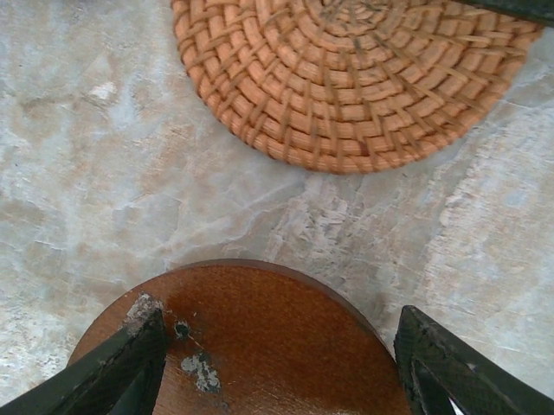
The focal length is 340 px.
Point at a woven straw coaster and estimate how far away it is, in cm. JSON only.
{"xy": [331, 86], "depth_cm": 9.8}
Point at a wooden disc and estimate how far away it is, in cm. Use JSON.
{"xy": [272, 343], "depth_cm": 9.5}
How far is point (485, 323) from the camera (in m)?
0.10
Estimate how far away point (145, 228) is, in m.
0.11
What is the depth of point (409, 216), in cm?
10.2
